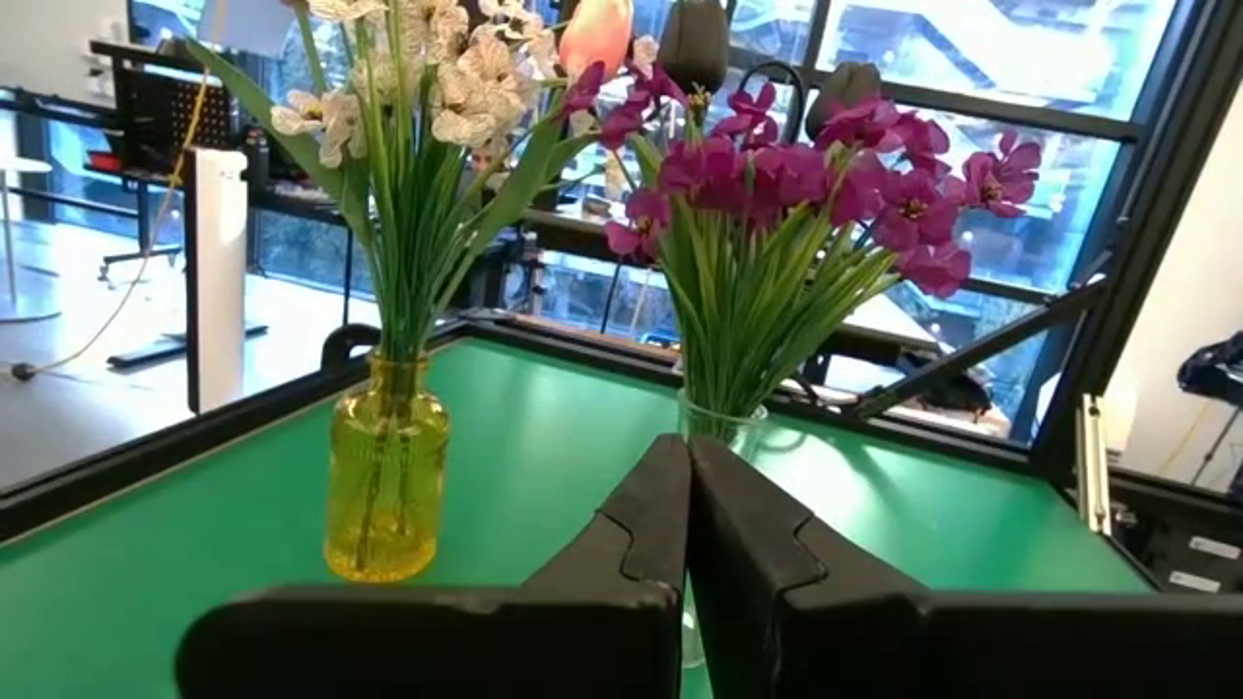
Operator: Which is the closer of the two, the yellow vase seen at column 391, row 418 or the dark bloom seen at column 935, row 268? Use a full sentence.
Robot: Of the yellow vase seen at column 391, row 418 and the dark bloom seen at column 935, row 268, the camera is closer to the dark bloom.
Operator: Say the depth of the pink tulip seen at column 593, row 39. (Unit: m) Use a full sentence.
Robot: From the lens, the pink tulip seen at column 593, row 39 is about 0.305 m away.
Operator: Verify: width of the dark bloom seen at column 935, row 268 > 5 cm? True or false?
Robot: false
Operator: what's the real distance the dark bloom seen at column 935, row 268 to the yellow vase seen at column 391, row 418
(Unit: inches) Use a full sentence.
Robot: The 3D distance between the dark bloom seen at column 935, row 268 and the yellow vase seen at column 391, row 418 comes to 10.9 in.
